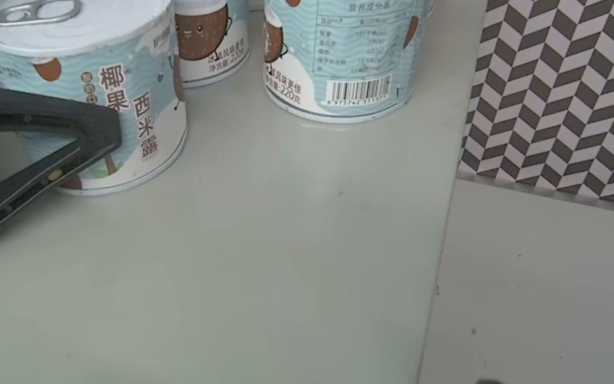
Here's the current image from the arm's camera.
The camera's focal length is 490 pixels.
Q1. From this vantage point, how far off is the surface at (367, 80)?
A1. approximately 21.9 centimeters

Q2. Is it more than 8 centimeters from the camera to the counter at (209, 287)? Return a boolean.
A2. true

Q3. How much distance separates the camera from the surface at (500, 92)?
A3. approximately 69.7 centimeters

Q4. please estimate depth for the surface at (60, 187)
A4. approximately 18.6 centimeters

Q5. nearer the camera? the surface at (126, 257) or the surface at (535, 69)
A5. the surface at (126, 257)

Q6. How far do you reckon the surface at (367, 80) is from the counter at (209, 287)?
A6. approximately 11.1 centimeters

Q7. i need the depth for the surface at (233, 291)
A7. approximately 16.2 centimeters

